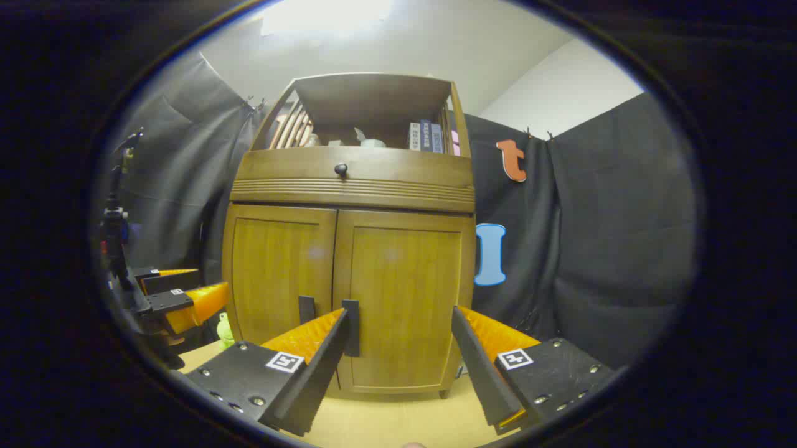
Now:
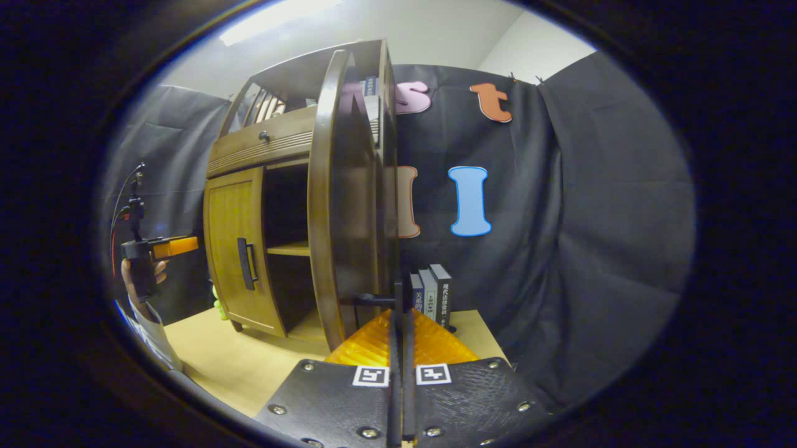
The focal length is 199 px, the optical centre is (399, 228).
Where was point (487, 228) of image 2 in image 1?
[502, 278]
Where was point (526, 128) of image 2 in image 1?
[536, 187]
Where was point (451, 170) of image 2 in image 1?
[477, 227]
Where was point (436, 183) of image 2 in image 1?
hidden
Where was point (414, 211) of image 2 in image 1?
hidden
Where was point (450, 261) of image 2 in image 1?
hidden
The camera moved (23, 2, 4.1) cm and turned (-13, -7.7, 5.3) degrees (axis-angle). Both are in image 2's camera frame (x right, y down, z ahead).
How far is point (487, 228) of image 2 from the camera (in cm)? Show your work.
In image 1: (502, 278)
Lens distortion: too large to triangulate
Depth by eye ≈ 67.4 cm
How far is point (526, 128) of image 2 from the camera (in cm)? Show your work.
In image 1: (536, 187)
Lens distortion: too large to triangulate
Depth by eye ≈ 60.2 cm
